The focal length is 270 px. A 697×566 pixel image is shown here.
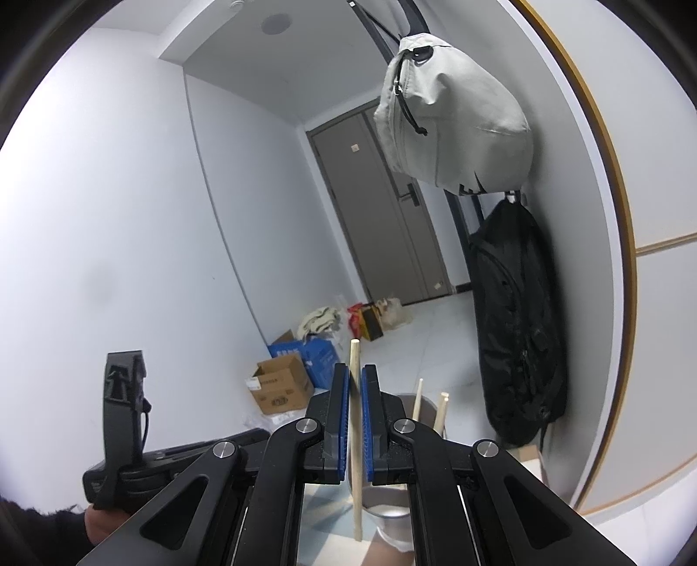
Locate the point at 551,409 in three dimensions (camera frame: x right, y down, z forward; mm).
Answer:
(343, 187, 352)

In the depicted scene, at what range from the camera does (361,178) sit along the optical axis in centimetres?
235.2

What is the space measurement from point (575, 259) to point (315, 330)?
1400mm

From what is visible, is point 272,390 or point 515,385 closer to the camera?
point 515,385

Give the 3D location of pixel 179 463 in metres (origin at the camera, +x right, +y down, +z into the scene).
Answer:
(-0.119, 0.108, 0.127)

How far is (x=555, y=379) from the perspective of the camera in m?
0.350

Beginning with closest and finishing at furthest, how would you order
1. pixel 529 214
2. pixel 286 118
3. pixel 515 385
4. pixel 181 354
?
pixel 529 214 → pixel 515 385 → pixel 181 354 → pixel 286 118

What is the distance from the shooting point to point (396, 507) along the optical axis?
0.682ft

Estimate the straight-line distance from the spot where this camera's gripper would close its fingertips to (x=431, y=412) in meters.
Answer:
0.155

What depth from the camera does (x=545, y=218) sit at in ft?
1.095

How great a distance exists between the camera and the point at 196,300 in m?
1.093

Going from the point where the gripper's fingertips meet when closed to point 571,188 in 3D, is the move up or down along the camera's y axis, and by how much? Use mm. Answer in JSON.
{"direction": "up", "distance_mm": 164}

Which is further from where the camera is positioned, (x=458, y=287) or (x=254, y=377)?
(x=458, y=287)

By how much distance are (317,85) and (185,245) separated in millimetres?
2239

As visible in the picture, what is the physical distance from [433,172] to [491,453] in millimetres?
371

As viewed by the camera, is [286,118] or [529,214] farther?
[286,118]

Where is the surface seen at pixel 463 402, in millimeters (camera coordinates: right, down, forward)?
(450, 419, 1015)

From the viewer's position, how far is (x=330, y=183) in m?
2.467

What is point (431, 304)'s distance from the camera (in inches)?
91.94

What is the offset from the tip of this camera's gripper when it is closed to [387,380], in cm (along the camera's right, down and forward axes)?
(16.8, 38.7, 128.7)

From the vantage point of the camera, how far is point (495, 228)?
393 millimetres

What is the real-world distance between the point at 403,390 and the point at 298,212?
1589 millimetres

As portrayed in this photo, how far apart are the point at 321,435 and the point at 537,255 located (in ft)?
1.321

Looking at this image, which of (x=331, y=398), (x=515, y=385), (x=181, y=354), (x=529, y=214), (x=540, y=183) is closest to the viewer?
(x=331, y=398)

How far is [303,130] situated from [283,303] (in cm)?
188.7

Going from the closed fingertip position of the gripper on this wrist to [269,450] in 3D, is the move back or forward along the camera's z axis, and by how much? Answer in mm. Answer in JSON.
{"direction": "back", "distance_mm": 65}

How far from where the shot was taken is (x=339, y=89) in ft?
6.682
